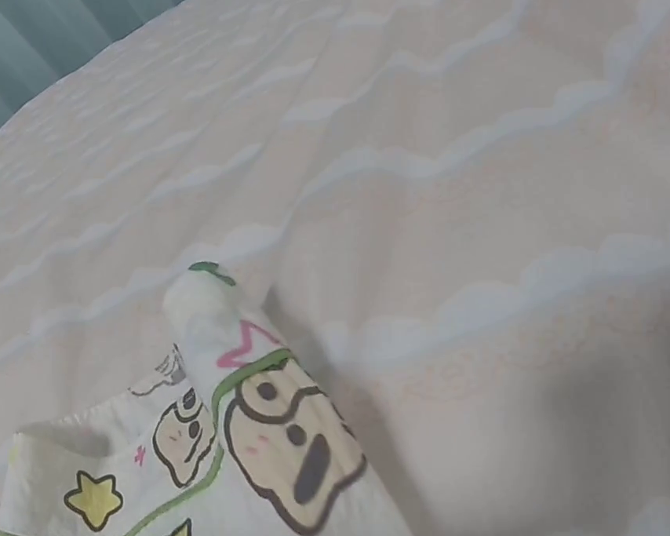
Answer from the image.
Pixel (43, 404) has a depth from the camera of 157 mm.
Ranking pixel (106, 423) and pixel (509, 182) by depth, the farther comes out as pixel (509, 182).
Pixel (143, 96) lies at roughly 407 mm from the camera.
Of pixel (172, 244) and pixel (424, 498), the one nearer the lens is pixel (424, 498).
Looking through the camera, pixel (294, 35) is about 326 mm away.
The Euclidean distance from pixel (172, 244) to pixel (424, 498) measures 167 mm.
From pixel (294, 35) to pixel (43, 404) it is 327 mm.
